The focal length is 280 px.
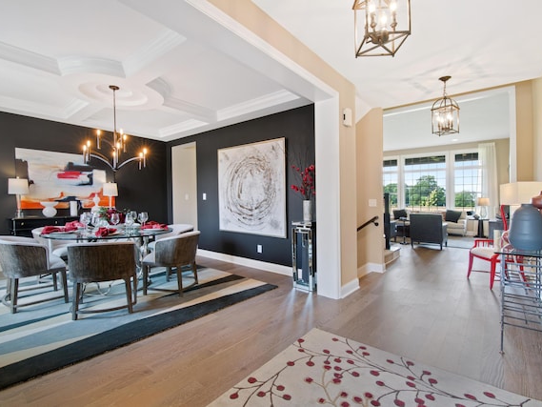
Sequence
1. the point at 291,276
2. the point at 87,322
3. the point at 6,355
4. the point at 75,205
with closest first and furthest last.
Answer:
the point at 6,355
the point at 87,322
the point at 291,276
the point at 75,205

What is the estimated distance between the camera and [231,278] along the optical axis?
13.3 ft

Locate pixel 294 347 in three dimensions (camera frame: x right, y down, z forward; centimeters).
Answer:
(19, 115, 222)

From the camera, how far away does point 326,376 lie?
6.09 feet

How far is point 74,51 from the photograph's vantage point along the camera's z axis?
9.27ft

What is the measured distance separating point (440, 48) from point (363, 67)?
0.72 m

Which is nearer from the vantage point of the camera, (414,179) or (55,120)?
(55,120)

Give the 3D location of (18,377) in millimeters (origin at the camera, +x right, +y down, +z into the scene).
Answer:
(-1687, 1164, 1793)

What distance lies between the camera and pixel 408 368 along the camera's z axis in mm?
1959

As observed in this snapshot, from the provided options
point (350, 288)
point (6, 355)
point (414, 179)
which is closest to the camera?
point (6, 355)

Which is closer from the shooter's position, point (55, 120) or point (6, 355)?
point (6, 355)

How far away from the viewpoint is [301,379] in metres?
1.83

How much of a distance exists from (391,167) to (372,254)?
7.10m

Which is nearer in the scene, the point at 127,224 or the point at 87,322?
the point at 87,322

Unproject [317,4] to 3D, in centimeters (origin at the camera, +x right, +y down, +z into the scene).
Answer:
(35, -152, 212)

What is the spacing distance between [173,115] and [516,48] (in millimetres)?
4769

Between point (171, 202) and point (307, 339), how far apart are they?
5115mm

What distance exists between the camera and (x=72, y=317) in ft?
8.68

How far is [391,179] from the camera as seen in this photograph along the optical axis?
1062 centimetres

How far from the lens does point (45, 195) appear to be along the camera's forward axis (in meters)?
4.73

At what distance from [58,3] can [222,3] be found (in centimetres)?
140

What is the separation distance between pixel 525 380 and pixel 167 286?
358 cm

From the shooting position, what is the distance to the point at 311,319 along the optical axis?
8.94ft
